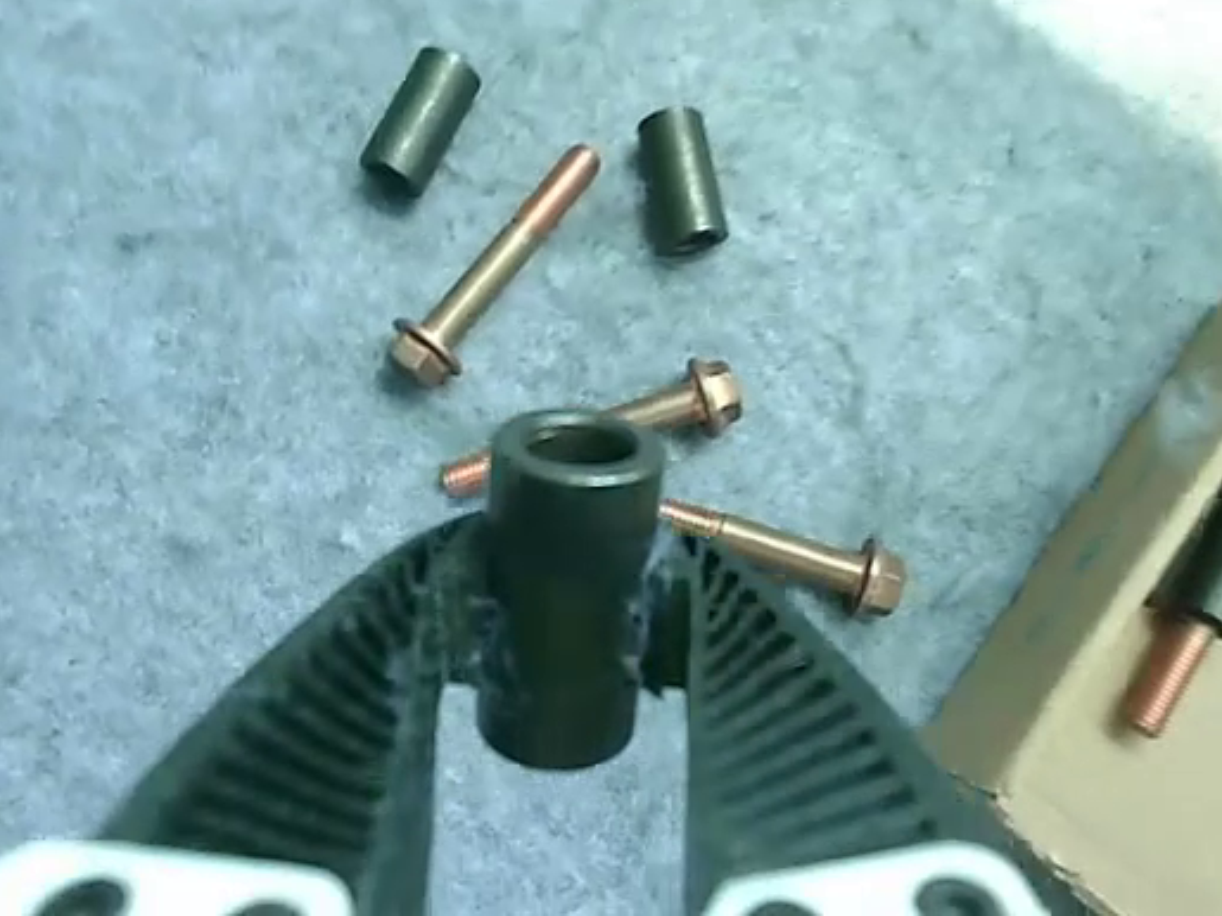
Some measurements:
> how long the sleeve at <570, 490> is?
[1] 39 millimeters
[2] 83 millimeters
[1] 39 millimeters
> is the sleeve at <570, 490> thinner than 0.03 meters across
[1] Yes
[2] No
[1] Yes
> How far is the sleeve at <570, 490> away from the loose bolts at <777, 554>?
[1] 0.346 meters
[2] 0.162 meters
[2] 0.162 meters
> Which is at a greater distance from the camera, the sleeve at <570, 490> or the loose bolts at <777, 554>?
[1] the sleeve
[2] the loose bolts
[2] the loose bolts
